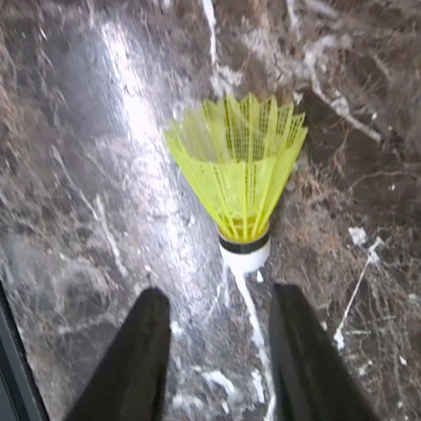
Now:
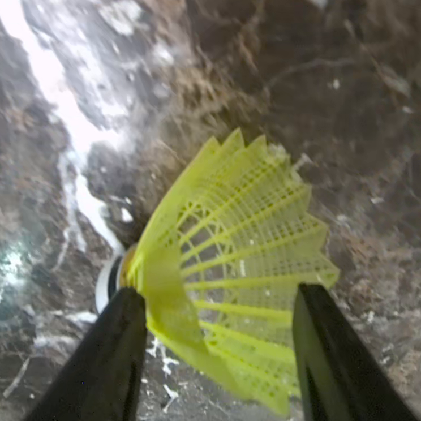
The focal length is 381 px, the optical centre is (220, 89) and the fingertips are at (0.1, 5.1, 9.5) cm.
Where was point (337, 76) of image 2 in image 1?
[393, 182]
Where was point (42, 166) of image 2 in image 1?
[215, 231]
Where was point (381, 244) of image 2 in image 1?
out of view
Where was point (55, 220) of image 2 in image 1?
[214, 276]
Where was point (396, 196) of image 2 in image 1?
out of view
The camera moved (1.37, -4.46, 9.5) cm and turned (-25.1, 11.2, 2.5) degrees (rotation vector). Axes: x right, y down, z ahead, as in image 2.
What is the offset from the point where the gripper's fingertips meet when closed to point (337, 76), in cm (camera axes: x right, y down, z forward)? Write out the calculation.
Same point in image 1: (393, 182)
Lens distortion: small, but non-square pixels can throw off triangulation
Depth by eye: about 11.2 cm
Right of the camera = (x - centre x) * depth / focal length = (337 - 220) * 11.2 / 381 = 3.4 cm
Down from the camera = (y - centre y) * depth / focal length = (76 - 89) * 11.2 / 381 = -0.4 cm
From the fingertips = (right, down, depth) - fingertips = (3.4, -0.4, 11.2) - (0.1, 5.1, 9.5) = (3.3, -5.5, 1.7) cm
Would closing now pinch that exact spot? no
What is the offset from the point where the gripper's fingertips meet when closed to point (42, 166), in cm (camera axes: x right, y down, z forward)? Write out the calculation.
Same point in image 1: (215, 231)
Lens distortion: small, but non-square pixels can throw off triangulation
Depth by eye: about 12.6 cm
Right of the camera = (x - centre x) * depth / focal length = (42 - 220) * 12.6 / 381 = -5.9 cm
Down from the camera = (y - centre y) * depth / focal length = (166 - 89) * 12.6 / 381 = 2.5 cm
From the fingertips = (right, down, depth) - fingertips = (-5.9, 2.5, 12.6) - (0.1, 5.1, 9.5) = (-6.0, -2.6, 3.1) cm
Would closing now pinch that exact spot? no
